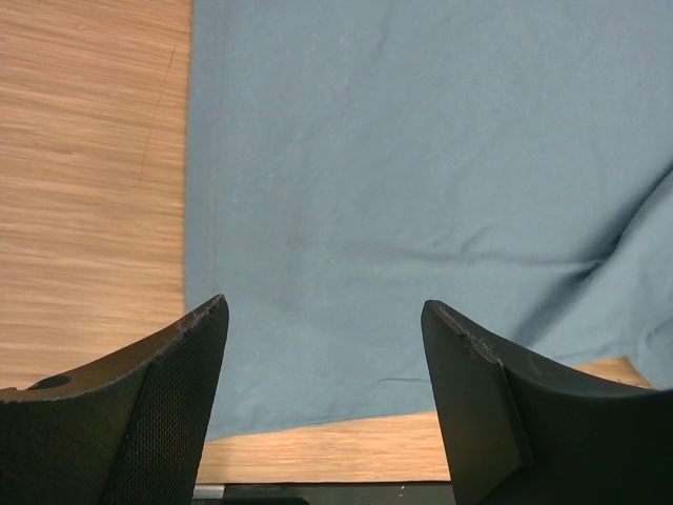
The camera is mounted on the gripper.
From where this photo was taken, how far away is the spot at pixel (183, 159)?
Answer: The image puts the spot at pixel (183, 159) at a depth of 31.2 centimeters.
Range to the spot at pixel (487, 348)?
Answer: The scene depth at the spot at pixel (487, 348) is 9.6 centimeters.
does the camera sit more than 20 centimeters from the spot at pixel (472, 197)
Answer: yes
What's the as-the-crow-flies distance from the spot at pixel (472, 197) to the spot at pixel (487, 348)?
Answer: A string stretched from the spot at pixel (472, 197) to the spot at pixel (487, 348) would measure 29.5 centimeters.
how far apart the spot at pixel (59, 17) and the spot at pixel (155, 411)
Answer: Going straight from the spot at pixel (59, 17) to the spot at pixel (155, 411) covers 32.6 centimeters.
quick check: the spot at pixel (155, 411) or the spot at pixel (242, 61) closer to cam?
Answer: Comparing how far the spot at pixel (155, 411) and the spot at pixel (242, 61) are from the camera, the nearer is the spot at pixel (155, 411).
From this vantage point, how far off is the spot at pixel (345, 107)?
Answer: From the lens, the spot at pixel (345, 107) is about 33.8 centimeters away.
